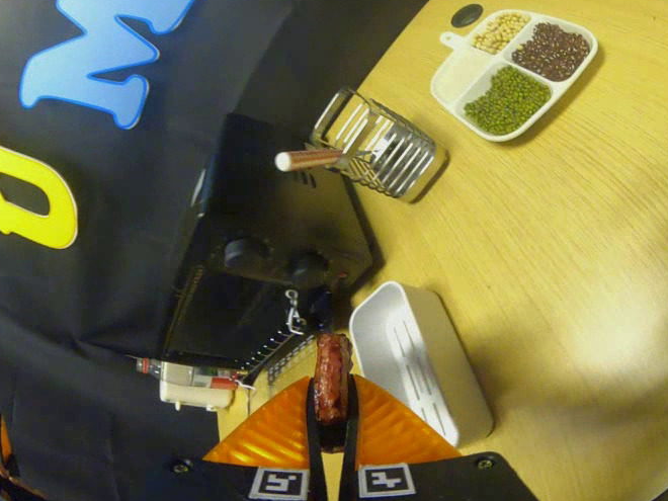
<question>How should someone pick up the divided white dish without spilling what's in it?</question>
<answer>Keep it level, using both hands</answer>
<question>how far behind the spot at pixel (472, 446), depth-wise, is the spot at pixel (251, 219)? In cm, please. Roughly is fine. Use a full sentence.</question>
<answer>The depth gap between the spot at pixel (472, 446) and the farther spot at pixel (251, 219) is 9 cm.</answer>
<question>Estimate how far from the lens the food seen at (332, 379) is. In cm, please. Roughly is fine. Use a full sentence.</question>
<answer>Relative to the camera, the food seen at (332, 379) sits at a depth of 11 cm.</answer>
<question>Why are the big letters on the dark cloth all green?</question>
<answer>They aren't green; the letters in view are blue and yellow.</answer>
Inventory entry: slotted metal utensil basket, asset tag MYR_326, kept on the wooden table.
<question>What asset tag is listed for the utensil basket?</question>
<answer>MYR_326</answer>
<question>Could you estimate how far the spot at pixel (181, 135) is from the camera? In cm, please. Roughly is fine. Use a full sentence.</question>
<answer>The camera sees the spot at pixel (181, 135) at a depth of 50 cm.</answer>
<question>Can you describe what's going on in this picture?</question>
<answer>An orange-fingered gripper is holding a reddish-brown piece of something that looks like meat above a light wooden table. Around it are a black oven-like appliance with knobs, a slotted metal utensil basket, a white bin and a divided dish of beans. A dark cloth with large colourful letters covers the left side.</answer>
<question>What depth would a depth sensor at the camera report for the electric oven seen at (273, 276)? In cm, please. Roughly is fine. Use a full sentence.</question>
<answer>The electric oven seen at (273, 276) has a depth from the camera of 30 cm.</answer>
